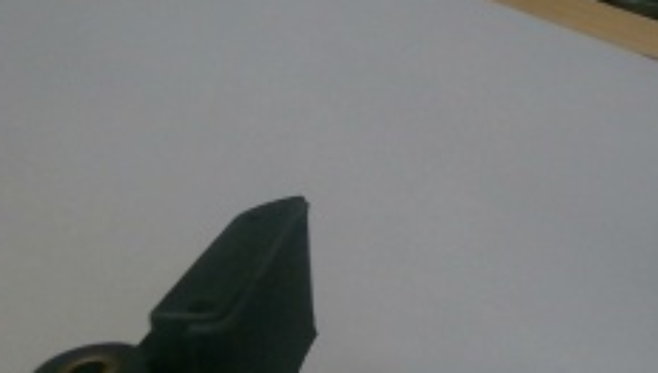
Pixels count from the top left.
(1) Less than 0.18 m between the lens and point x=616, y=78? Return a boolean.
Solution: False
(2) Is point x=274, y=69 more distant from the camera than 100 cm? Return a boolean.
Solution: False
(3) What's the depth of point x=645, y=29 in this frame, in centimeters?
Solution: Maybe 46.6 cm.
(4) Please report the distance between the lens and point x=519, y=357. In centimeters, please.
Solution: Roughly 26.0 cm from the viewpoint.
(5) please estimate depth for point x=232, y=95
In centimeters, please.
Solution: About 42.0 cm from the camera.
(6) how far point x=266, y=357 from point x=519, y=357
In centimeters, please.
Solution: roughly 20.8 cm
